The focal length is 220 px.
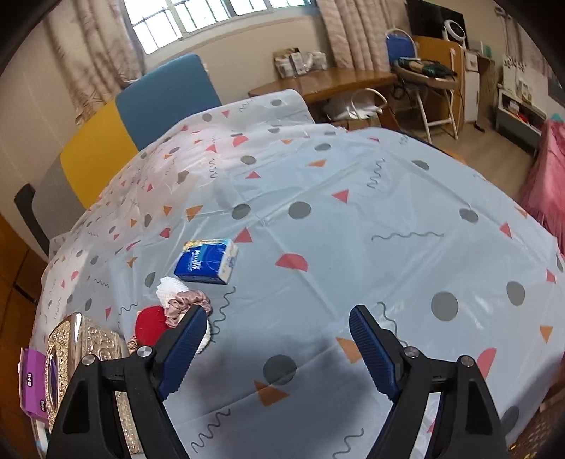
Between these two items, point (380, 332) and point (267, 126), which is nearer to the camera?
point (380, 332)

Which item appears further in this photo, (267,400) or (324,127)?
(324,127)

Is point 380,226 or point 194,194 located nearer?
point 380,226

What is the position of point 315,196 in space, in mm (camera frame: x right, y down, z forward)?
(54, -73, 304)

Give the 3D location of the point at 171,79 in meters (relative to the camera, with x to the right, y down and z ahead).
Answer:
(-0.421, -0.662, 0.592)

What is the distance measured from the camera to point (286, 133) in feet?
1.525

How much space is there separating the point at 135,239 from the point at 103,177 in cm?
59.2

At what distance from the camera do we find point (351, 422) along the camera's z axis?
129mm

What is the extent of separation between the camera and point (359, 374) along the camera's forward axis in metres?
0.155

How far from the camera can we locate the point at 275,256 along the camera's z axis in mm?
262

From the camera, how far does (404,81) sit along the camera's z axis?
0.907 metres

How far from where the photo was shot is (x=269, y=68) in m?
0.898

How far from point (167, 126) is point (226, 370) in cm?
86.0

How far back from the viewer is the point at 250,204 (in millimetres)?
332

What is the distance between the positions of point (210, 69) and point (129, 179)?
72.2 centimetres

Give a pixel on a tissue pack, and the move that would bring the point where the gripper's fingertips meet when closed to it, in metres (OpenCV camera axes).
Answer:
(207, 263), offset (-0.086, -0.016, 0.123)

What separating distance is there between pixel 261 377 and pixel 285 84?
3.618 feet

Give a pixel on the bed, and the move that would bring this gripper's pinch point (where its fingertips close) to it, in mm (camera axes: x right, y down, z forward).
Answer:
(353, 219), offset (94, -71, 130)

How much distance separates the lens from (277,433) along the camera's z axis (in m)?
0.139
